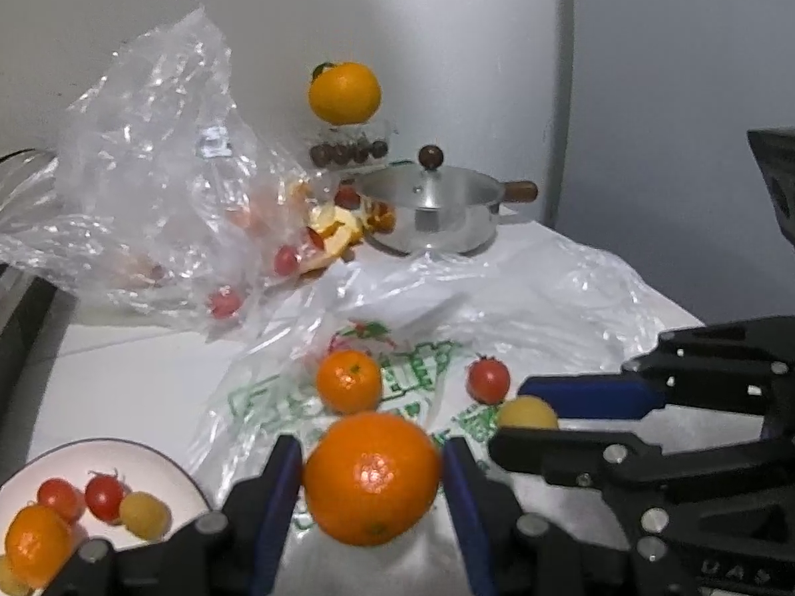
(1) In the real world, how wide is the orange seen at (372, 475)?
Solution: It's about 4 centimeters across.
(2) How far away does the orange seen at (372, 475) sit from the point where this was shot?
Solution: It's about 11 centimeters away.
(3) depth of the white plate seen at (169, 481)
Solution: The white plate seen at (169, 481) sits about 18 centimeters away.
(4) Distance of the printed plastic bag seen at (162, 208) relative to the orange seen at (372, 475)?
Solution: Somewhere around 28 centimeters.
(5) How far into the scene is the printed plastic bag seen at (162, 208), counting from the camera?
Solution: Roughly 28 centimeters.
